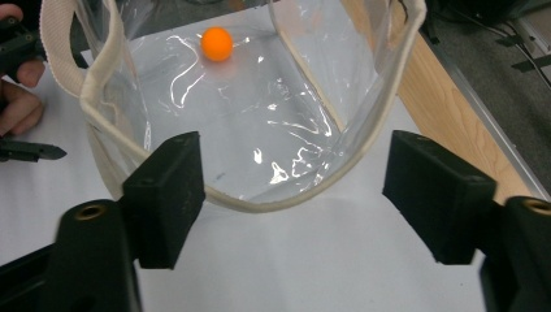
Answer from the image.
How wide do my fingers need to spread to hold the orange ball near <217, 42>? 39 mm.
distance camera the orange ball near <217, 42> 353 mm.
